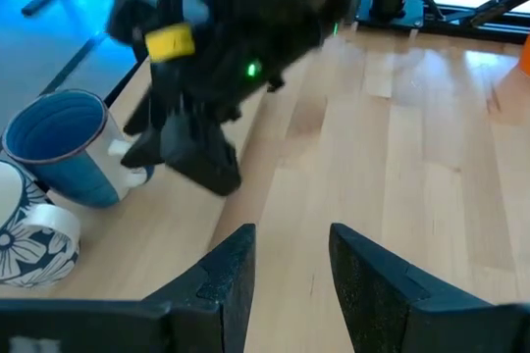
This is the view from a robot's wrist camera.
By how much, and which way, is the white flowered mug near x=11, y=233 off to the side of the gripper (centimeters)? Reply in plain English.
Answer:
The lateral shift required before the jaws line up with the white flowered mug near x=11, y=233 is 18.8 centimeters to the left.
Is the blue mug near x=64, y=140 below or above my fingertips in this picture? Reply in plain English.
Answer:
In the picture, the blue mug near x=64, y=140 is above the fingertips.
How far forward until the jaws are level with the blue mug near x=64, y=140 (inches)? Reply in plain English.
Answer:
Depth-wise, along the approach, the blue mug near x=64, y=140 lies in front of the fingers by 8.3 inches.
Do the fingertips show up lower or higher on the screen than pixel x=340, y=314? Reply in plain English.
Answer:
In the frame, the fingertips appear higher than pixel x=340, y=314.
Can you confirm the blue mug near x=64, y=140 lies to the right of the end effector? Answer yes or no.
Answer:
No.
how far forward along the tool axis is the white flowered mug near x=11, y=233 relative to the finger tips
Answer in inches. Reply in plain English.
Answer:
Looking down the gripper's axis, the fingertips are behind the white flowered mug near x=11, y=233 by 3.9 inches.
